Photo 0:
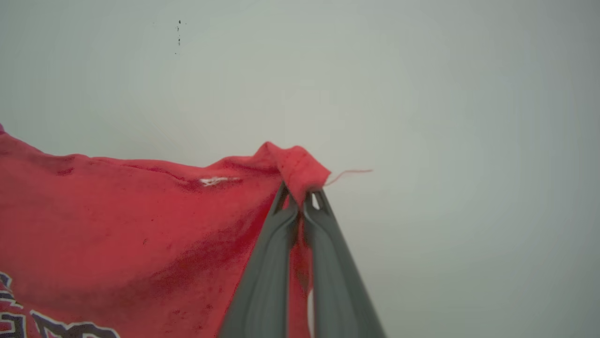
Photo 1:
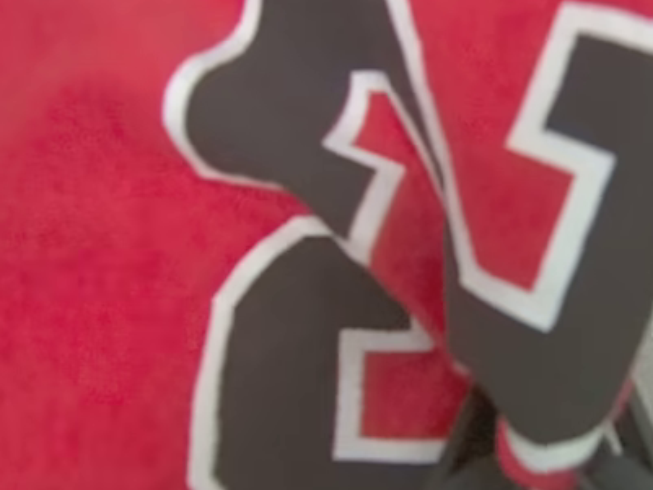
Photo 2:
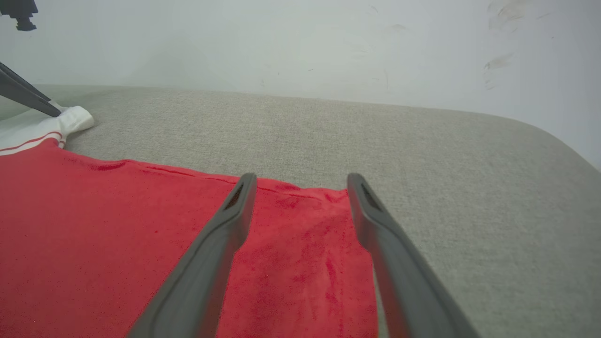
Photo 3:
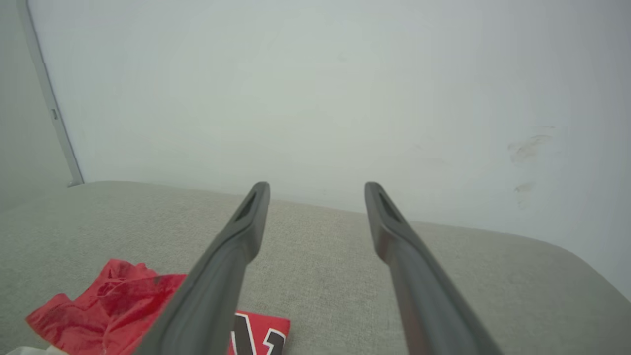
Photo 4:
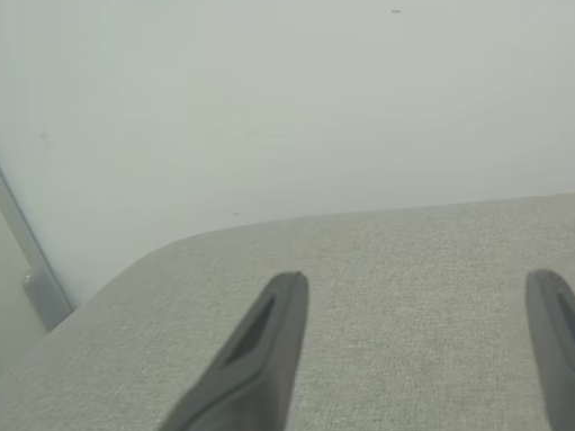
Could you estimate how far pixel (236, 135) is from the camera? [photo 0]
The depth is 35 centimeters.
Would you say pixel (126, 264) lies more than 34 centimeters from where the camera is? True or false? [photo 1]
False
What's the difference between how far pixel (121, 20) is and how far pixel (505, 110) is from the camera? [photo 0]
Depth difference is 12 centimeters.
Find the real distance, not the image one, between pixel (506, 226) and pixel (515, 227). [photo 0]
They're about 1 centimeter apart.
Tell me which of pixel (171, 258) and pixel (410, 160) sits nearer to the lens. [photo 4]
It's pixel (171, 258).
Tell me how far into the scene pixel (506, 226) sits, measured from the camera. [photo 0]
That's 27 centimeters.
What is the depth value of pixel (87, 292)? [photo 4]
About 100 centimeters from the camera.
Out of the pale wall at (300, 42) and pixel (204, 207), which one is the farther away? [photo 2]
The pale wall at (300, 42) is deeper.
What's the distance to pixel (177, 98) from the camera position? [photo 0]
Looks like 37 centimeters.
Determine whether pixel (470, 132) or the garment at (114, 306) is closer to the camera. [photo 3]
It's the garment at (114, 306).
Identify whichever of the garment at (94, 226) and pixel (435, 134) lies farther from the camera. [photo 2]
My answer is pixel (435, 134).
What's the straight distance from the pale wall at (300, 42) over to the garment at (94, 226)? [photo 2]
I get 44 centimeters.
